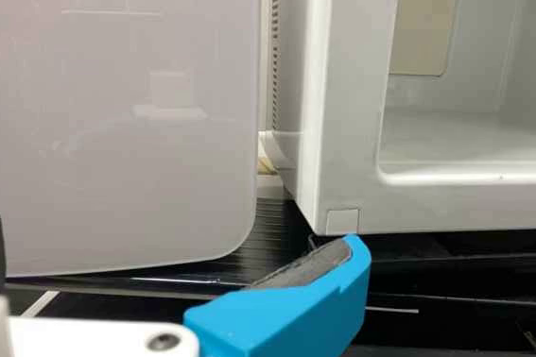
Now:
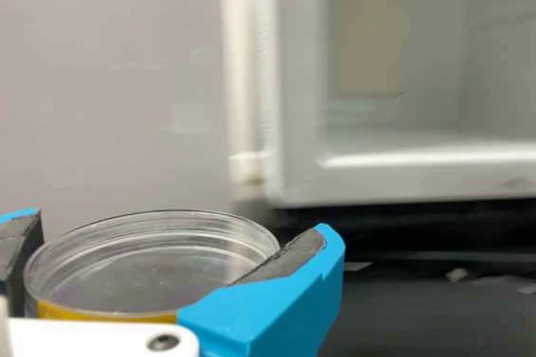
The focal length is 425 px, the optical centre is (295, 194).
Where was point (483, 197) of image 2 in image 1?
out of view
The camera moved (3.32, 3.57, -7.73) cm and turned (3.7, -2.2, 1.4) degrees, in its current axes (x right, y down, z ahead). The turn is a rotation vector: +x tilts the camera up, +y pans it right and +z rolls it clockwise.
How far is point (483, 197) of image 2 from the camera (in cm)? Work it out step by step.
In image 1: out of view, so can't triangulate
Depth by eye ≈ 34.0 cm
